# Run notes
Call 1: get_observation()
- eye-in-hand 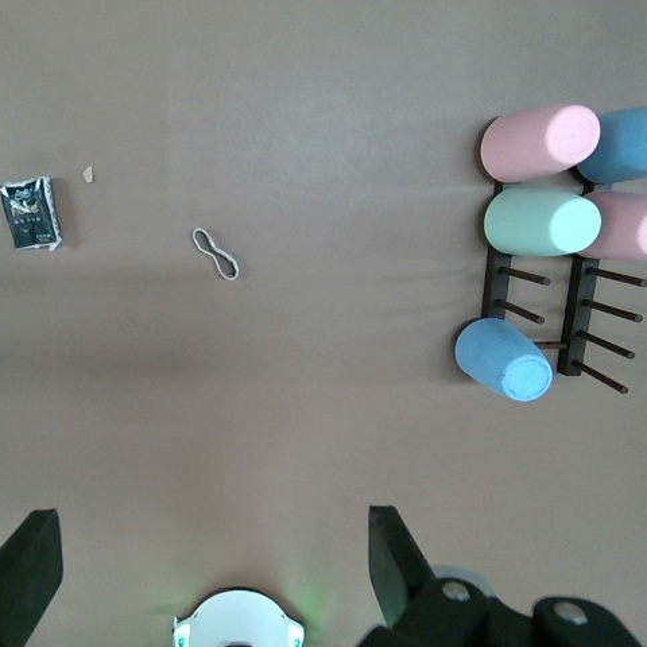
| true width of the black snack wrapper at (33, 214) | 6 cm |
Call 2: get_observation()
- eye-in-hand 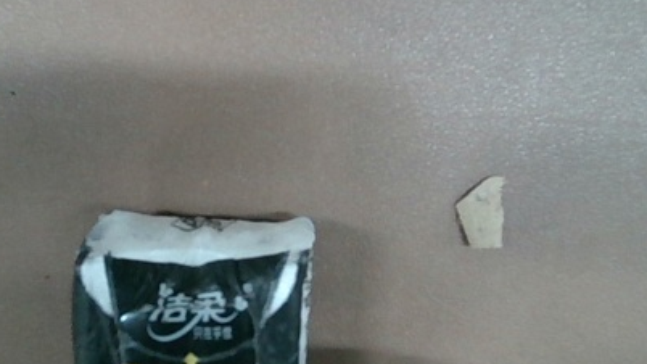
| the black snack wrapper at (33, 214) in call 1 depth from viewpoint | 60 cm |
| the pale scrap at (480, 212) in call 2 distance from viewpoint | 16 cm |
